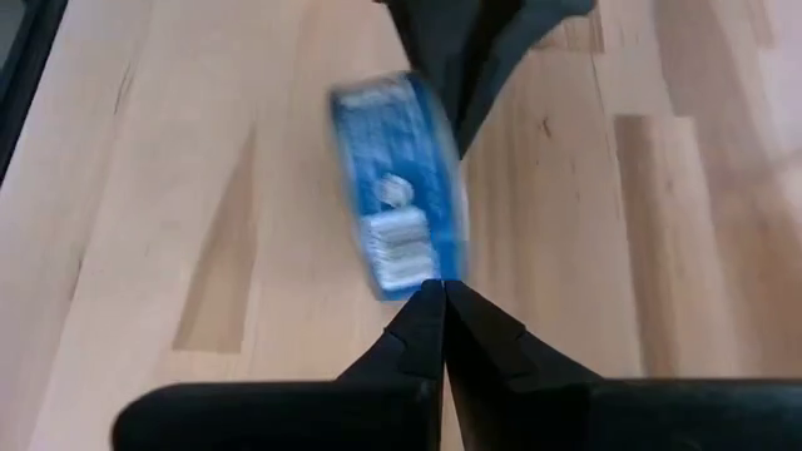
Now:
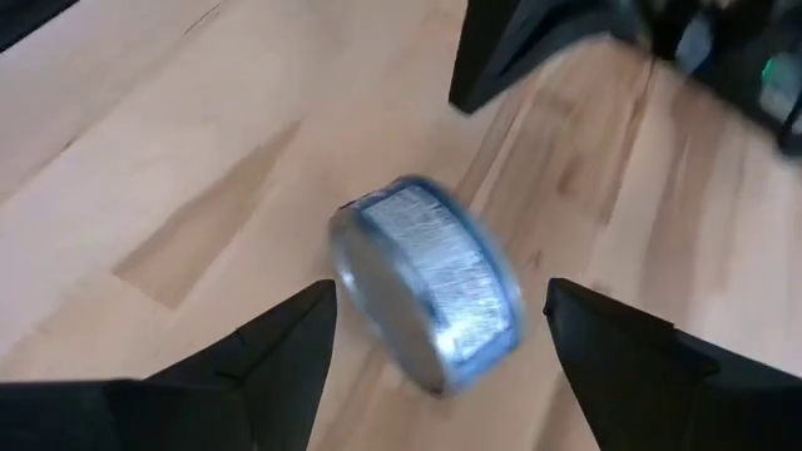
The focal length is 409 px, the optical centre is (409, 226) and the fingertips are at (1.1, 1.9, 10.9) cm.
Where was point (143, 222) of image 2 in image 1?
[174, 295]
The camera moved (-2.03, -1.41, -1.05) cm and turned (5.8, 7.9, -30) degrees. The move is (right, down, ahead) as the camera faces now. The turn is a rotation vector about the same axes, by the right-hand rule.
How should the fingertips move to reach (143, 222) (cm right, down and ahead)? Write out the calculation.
In image 1: (174, 295)
Lens distortion: small
Without the rotation = (174, 295) rotated by (-5.8, -7.9, 30) degrees = (77, 188)
Parallax in x = 77 − 143 = -66 px
Pixels from centre = 77 − 409 = -332 px
Depth = (focal length × move right − pixels from centre × move ahead) ÷ parallax = (409 × (-2.03) − (-332) × (-1.05)) ÷ (-66) = (-830.27 − 348.6) ÷ (-66) = -1178.87 ÷ (-66) = 17.9 cm
Right of the camera ≈ -11.8 cm
Down from the camera ≈ -0.2 cm
From the fingertips = (right, down, depth) − fingertips = (-11.8, -0.2, 17.9) − (1.1, 1.9, 10.9) = (-12.9, -2.1, 7.0) cm
Would closing now pinch that exact spot? no
